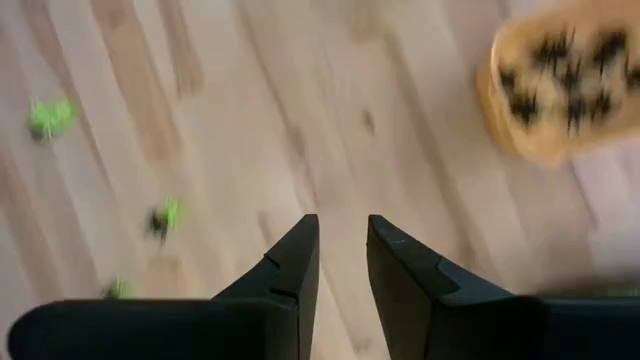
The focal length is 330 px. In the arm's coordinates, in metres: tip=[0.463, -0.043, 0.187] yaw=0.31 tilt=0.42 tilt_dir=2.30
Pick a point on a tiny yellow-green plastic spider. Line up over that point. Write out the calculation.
Tiny yellow-green plastic spider: pixel (54, 113)
Spot straight below the gripper: (366, 204)
Offset right in the image ≈ -0.309 m
Offset up in the image ≈ 0.086 m
Image right, in the arm's axes = (cos(yaw), sin(yaw)) = (cos(0.31), sin(0.31)) = (0.952, 0.305)
Image up, in the arm's axes = (-sin(yaw), cos(yaw)) = (-0.305, 0.952)
Move = offset right * image right + offset up * image up = -0.309 * (0.952, 0.305) + 0.086 * (-0.305, 0.952) = (-0.320, -0.012) m
Goal = tip + move = (0.463, -0.043) + (-0.320, -0.012) = (0.143, -0.055) m
Distance to move = sqrt((-0.320)^2 + (-0.012)^2) = 0.320 m
Lined up already (within 0.02 m)? 0.320 >= 0.02, so no
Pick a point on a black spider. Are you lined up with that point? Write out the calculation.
Black spider: pixel (552, 51)
Spot straight below the gripper: (366, 204)
Offset right in the image ≈ 0.151 m
Offset up in the image ≈ 0.127 m
Image right, in the arm's axes = (cos(yaw), sin(yaw)) = (cos(0.31), sin(0.31)) = (0.952, 0.305)
Image up, in the arm's axes = (-sin(yaw), cos(yaw)) = (-0.305, 0.952)
Move = offset right * image right + offset up * image up = 0.151 * (0.952, 0.305) + 0.127 * (-0.305, 0.952) = (0.105, 0.167) m
Goal = tip + move = (0.463, -0.043) + (0.105, 0.167) = (0.568, 0.124) m
Distance to move = sqrt(0.105^2 + 0.167^2) = 0.197 m
Lined up (within 0.02 m)? 0.197 >= 0.02, so no
